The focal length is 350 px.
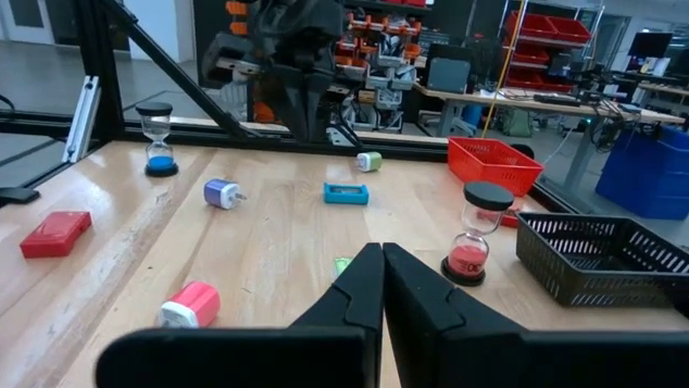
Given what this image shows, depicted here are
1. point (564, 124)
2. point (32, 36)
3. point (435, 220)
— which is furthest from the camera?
point (32, 36)

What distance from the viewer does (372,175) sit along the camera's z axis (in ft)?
1.965

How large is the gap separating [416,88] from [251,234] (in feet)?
6.325

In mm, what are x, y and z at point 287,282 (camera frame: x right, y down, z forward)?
(-54, 83, 334)

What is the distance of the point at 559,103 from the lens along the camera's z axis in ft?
7.054

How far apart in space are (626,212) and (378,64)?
6.697 feet

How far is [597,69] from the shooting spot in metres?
2.562

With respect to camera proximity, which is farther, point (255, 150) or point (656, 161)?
point (656, 161)

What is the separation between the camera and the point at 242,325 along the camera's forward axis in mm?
281

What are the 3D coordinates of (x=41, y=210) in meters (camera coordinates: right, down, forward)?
(-0.342, 0.019, 0.395)

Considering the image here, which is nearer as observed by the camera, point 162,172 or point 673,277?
point 673,277

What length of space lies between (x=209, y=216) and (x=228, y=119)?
0.845 feet

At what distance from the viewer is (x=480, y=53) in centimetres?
198.7

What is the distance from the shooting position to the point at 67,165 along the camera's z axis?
506 millimetres

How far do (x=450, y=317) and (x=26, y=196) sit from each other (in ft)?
1.696

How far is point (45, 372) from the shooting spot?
0.228 meters

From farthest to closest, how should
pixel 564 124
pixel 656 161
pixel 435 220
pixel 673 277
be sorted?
1. pixel 564 124
2. pixel 656 161
3. pixel 435 220
4. pixel 673 277

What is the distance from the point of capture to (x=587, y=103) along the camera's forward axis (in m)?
2.213

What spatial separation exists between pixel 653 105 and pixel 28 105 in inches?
237.34

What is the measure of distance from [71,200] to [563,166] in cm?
351.7

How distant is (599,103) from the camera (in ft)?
7.266

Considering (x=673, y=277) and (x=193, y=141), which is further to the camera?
(x=193, y=141)

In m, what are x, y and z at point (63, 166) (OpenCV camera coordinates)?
(-0.402, -0.039, 0.501)
